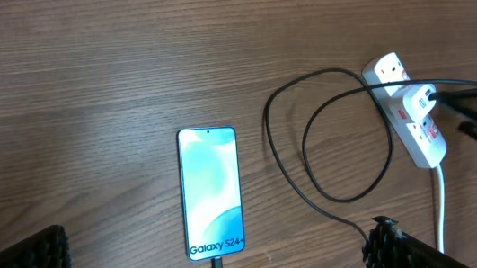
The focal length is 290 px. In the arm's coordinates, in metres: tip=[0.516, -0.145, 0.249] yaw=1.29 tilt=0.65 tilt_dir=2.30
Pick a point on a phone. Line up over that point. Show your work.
Phone: pixel (206, 143)
Going straight down, the gripper lands at: (124, 185)
Offset right in the picture ≈ 0.094 m
Offset up in the picture ≈ 0.050 m
Picture right, in the arm's axes = (cos(yaw), sin(yaw)) = (cos(1.29), sin(1.29)) = (0.277, 0.961)
Picture up, in the arm's axes = (-sin(yaw), cos(yaw)) = (-0.961, 0.277)
Move = offset right × picture right + offset up × picture up = 0.094 × (0.277, 0.961) + 0.050 × (-0.961, 0.277) = (-0.022, 0.104) m
New position = tip + move = (0.516, -0.145) + (-0.022, 0.104) = (0.494, -0.041) m
Distance to move = √((-0.022)² + 0.104²) = 0.106 m
Lined up before moving (within 0.02 m)? 0.106 ≥ 0.02, so no
